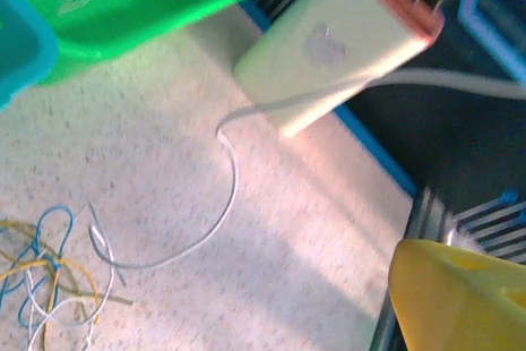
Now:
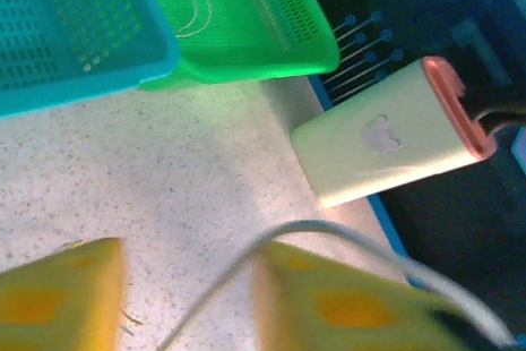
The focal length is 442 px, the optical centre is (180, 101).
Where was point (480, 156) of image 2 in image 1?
[430, 38]
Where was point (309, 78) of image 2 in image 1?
[237, 3]
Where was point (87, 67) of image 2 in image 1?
out of view
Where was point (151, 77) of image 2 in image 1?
[24, 84]
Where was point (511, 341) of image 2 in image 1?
[497, 200]
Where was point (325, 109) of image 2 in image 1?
[263, 30]
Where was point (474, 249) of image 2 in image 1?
[445, 125]
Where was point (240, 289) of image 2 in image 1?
[219, 263]
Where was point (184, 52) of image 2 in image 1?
[85, 25]
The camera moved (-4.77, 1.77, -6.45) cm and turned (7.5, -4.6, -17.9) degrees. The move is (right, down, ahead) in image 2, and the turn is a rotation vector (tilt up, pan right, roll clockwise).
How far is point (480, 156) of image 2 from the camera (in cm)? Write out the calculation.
Match in image 1: (430, 38)
Lens distortion: small
Without the rotation = (430, 38) rotated by (-7.5, 4.6, 17.9) degrees = (478, 183)
Disparity in y = 183 − 156 = 27 px
Pixels from centre = 183 − 101 = 82 px
Depth = (focal length × move down − pixels from centre × move ahead) ÷ disparity = (442 × 1.77 − 82 × (-6.45)) ÷ 27 = (782.34 − (-528.9)) ÷ 27 = 1311.24 ÷ 27 = 48.6 cm
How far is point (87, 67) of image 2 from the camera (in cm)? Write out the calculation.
Match in image 1: out of view, so can't triangulate
Depth by eye ≈ 40.9 cm
